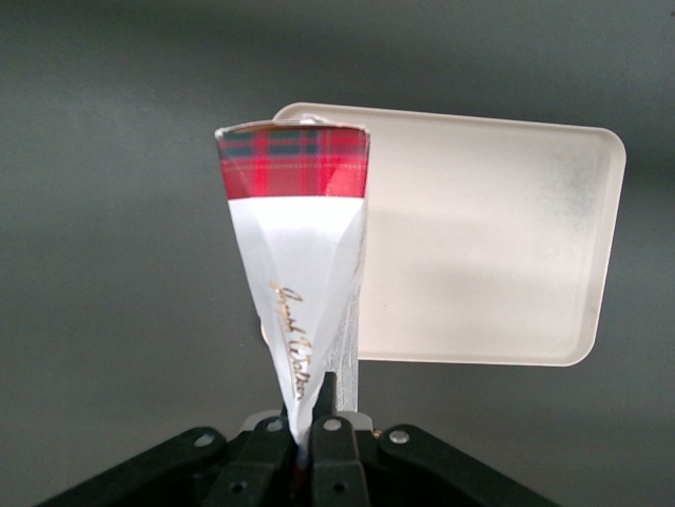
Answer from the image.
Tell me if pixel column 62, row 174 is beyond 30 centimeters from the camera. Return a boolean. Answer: true
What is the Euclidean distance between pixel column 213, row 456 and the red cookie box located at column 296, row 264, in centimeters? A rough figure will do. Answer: 6 centimeters
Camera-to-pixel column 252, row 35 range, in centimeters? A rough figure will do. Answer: 40 centimeters
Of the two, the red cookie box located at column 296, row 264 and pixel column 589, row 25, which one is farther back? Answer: pixel column 589, row 25
